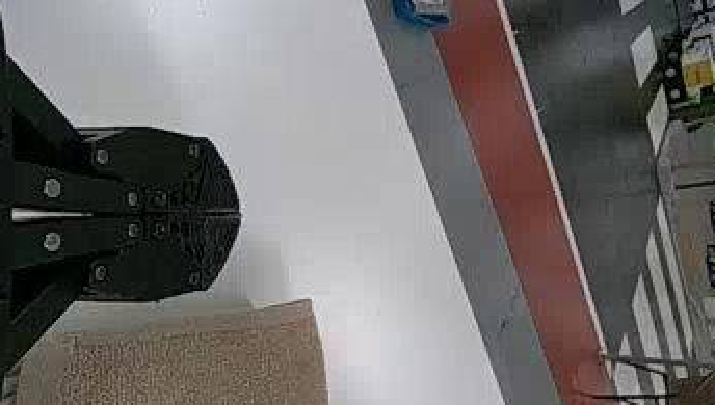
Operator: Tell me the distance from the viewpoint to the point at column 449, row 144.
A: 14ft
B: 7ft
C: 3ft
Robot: B: 7ft
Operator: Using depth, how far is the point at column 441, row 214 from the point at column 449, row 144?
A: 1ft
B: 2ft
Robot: A: 1ft
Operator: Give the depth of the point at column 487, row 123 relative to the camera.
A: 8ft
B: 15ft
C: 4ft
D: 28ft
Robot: A: 8ft
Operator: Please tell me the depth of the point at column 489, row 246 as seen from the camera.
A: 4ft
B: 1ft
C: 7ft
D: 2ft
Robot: C: 7ft
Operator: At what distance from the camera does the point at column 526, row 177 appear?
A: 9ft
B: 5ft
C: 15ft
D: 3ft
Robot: A: 9ft
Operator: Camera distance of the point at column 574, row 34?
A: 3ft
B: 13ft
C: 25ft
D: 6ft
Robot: B: 13ft
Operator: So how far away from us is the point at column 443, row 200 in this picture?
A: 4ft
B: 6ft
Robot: B: 6ft
